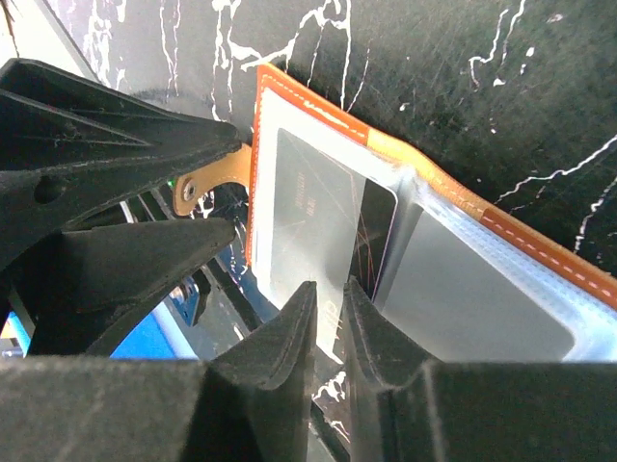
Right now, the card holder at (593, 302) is 8.2 cm from the gripper tips.
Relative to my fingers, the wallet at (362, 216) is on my right.
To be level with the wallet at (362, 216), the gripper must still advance 0.7 cm.
